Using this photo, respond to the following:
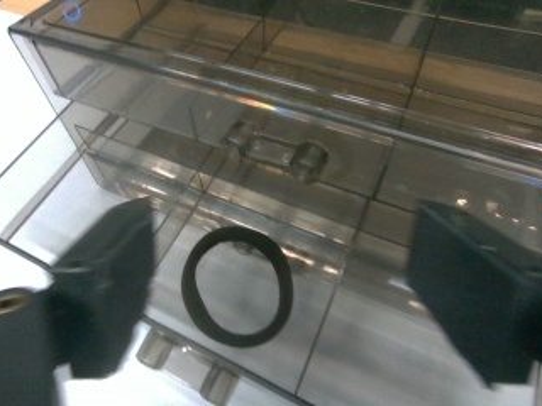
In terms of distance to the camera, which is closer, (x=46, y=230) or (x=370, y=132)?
(x=370, y=132)

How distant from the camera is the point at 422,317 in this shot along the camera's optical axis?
0.590ft

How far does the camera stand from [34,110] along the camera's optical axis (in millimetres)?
263

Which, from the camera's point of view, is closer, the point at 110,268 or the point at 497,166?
the point at 110,268

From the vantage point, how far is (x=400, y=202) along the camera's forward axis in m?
0.126

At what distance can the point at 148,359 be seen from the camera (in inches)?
4.84

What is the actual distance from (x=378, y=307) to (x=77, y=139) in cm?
17.0

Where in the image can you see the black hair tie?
(237, 285)

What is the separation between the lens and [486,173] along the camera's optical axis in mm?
102

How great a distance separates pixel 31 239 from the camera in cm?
20.1

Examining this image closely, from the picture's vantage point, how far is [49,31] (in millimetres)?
139

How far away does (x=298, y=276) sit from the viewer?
19.0 centimetres

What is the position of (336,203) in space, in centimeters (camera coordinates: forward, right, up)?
(14.0, 2.4, 0.0)

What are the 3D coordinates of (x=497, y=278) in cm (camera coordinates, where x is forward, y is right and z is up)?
(7.2, 4.2, -1.4)

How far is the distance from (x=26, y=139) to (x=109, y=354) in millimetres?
242

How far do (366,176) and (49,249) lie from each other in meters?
0.176

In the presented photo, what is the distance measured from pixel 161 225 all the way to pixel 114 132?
0.201 feet

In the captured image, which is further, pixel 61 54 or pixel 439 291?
pixel 61 54
